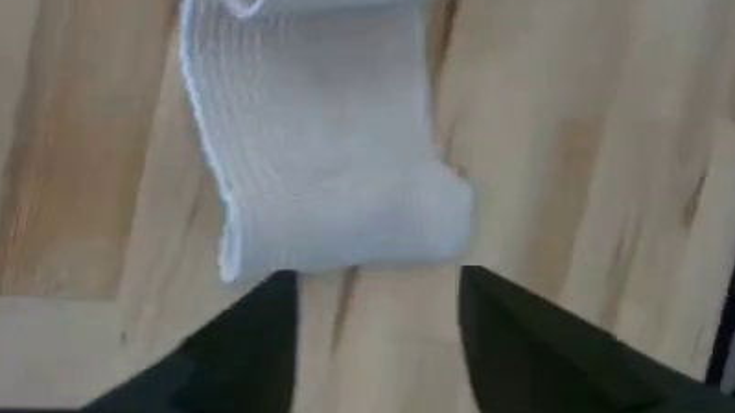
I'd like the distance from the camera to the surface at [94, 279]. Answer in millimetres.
Somewhere near 145 mm.
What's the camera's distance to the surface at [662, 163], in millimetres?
About 277 mm from the camera.
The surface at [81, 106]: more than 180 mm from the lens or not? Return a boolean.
False
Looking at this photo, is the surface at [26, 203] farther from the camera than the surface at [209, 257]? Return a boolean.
False
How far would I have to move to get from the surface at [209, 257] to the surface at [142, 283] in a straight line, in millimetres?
roughly 19 mm
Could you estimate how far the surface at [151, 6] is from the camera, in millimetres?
Approximately 140 mm.
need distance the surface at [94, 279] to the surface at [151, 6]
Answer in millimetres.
Best guess: 69 mm.
